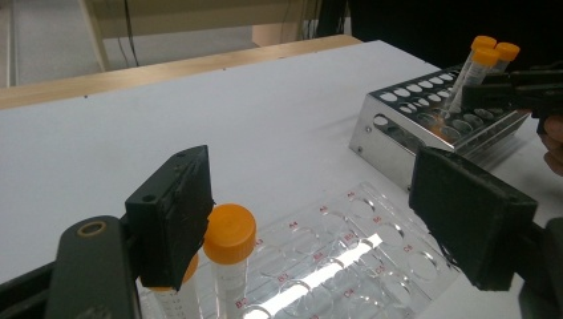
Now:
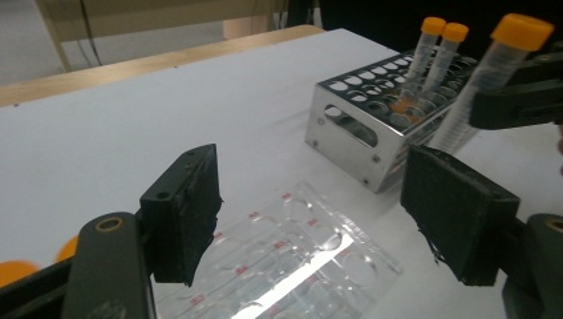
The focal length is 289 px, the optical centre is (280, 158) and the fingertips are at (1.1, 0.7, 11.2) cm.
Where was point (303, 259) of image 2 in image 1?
[368, 253]
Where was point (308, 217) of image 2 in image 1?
[372, 214]
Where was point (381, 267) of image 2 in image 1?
[442, 265]
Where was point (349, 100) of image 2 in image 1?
[400, 111]
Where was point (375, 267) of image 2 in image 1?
[435, 264]
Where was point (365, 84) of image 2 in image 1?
[414, 96]
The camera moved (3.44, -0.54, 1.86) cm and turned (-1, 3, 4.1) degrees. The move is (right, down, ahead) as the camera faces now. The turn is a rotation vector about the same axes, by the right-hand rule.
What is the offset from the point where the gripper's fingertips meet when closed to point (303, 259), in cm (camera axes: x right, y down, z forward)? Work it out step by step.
Match in image 1: (368, 253)
Lens distortion: small
Without the rotation = (368, 253) rotated by (1, -3, -4.1) degrees = (358, 240)
Disparity in x = 358 − 303 = 55 px
Pixels from centre = 358 − 280 = 78 px
Depth = (focal length × move right − pixels from centre × move ahead) / disparity = (289 × 3.44 − 78 × 1.86) / 55 = (994.16 − 145.08) / 55 = 849.08 / 55 = 15.4 cm
Right of the camera = (x − centre x) × depth / focal length = (303 − 280) × 15.4 / 289 = 1.2 cm
Down from the camera = (y − centre y) × depth / focal length = (259 − 158) × 15.4 / 289 = 5.4 cm
From the fingertips = (right, down, depth) − fingertips = (1.2, 5.4, 15.4) − (1.1, 0.7, 11.2) = (0.1, 4.7, 4.2) cm
Between the fingers? no
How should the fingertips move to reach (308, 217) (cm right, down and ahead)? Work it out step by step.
Match in image 1: (372, 214)
Lens distortion: small
Without the rotation = (372, 214) rotated by (1, -3, -4.1) degrees = (359, 202)
Disparity in x = 359 − 308 = 51 px
Pixels from centre = 359 − 280 = 79 px
Depth = (focal length × move right − pixels from centre × move ahead) / disparity = (289 × 3.44 − 79 × 1.86) / 51 = (994.16 − 146.94) / 51 = 847.22 / 51 = 16.6 cm
Right of the camera = (x − centre x) × depth / focal length = (308 − 280) × 16.6 / 289 = 1.6 cm
Down from the camera = (y − centre y) × depth / focal length = (217 − 158) × 16.6 / 289 = 3.4 cm
From the fingertips = (right, down, depth) − fingertips = (1.6, 3.4, 16.6) − (1.1, 0.7, 11.2) = (0.5, 2.7, 5.4) cm
Between the fingers? no
